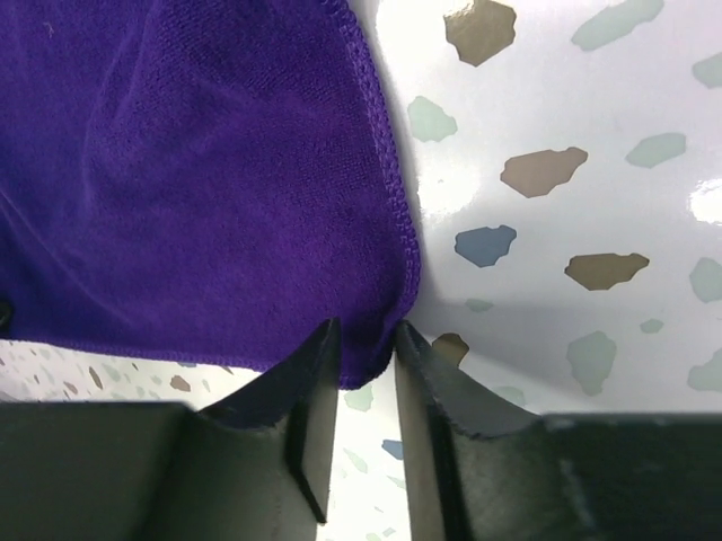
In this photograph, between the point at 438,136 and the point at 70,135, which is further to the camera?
the point at 70,135

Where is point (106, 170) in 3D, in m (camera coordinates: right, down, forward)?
(-0.110, -0.044, 0.183)

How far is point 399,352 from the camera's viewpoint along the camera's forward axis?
127mm

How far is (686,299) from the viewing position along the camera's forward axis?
0.11 m

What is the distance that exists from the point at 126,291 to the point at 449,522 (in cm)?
21.3

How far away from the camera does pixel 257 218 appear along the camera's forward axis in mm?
163

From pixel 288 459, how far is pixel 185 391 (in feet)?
0.76

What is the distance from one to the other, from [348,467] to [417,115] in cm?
16.5

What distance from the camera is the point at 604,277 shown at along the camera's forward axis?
0.382 feet

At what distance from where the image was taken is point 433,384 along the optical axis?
0.09m

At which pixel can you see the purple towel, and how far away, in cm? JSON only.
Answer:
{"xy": [203, 169], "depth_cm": 16.4}

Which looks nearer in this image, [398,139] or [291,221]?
[398,139]

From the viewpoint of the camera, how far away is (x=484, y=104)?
113mm

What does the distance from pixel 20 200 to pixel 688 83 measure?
289 millimetres

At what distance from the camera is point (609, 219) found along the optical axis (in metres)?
0.11

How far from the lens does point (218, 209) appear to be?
171 mm

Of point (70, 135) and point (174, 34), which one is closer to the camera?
point (174, 34)

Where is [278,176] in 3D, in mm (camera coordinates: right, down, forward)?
(-31, -34, 150)
